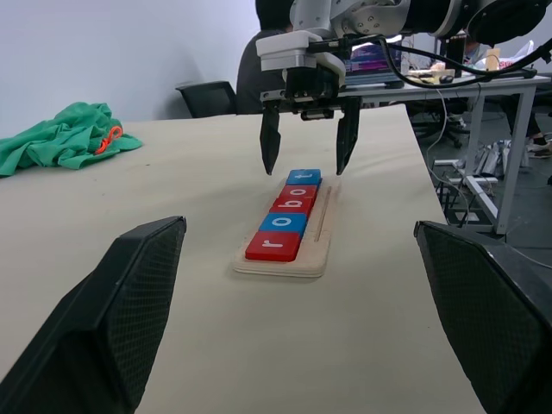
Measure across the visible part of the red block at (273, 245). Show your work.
True size ≈ 3.2 cm
Edges: (249, 245), (299, 247)
Size in the image = sqrt((299 - 249)^2 + (247 - 245)^2) = 50 px
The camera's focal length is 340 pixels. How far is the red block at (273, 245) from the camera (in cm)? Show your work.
Depth = focal length * true size / size in the image = 340 * 3.2 / 50 = 21.8 cm
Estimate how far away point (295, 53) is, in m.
0.274
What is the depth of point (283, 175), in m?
0.369
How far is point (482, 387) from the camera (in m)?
0.068
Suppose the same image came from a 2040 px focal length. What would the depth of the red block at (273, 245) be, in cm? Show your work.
Depth = focal length * true size / size in the image = 2040 * 3.2 / 50 = 130.6 cm
